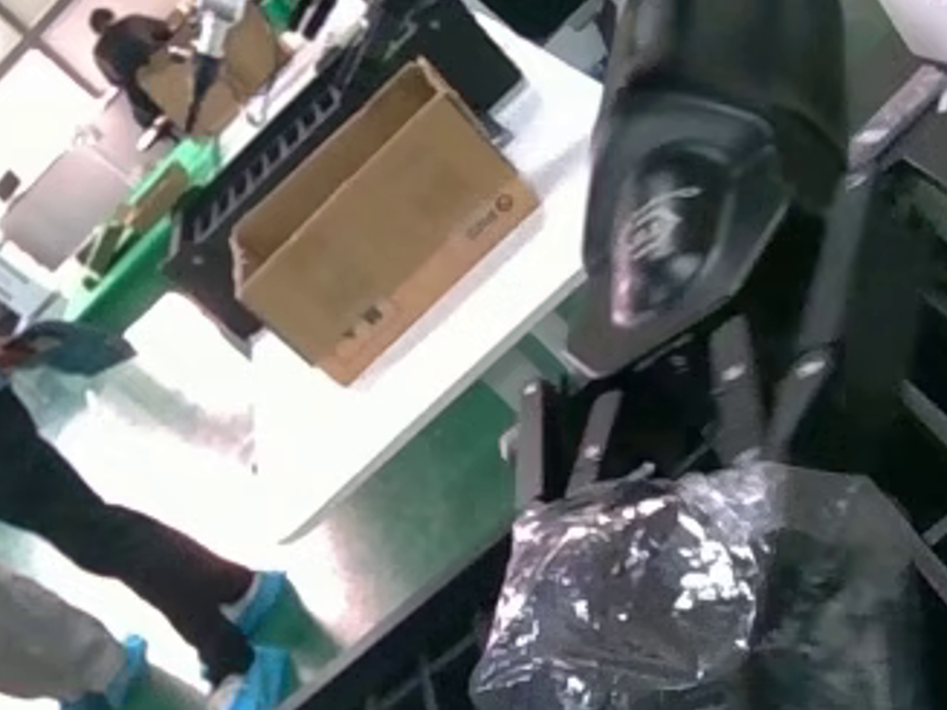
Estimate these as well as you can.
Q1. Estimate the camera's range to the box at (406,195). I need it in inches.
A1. approximately 46.0in

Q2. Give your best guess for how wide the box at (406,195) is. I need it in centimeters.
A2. approximately 29.5cm

